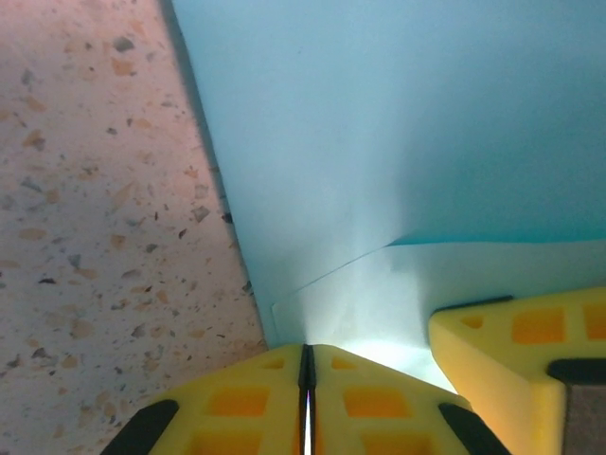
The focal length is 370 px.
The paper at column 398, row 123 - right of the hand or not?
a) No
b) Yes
b) Yes
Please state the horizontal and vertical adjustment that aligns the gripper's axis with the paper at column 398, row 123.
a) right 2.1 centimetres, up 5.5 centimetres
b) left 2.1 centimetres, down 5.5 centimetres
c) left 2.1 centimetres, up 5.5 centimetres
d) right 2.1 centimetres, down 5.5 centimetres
a) right 2.1 centimetres, up 5.5 centimetres
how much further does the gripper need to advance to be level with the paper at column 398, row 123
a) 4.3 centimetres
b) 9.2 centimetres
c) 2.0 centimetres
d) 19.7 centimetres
c) 2.0 centimetres
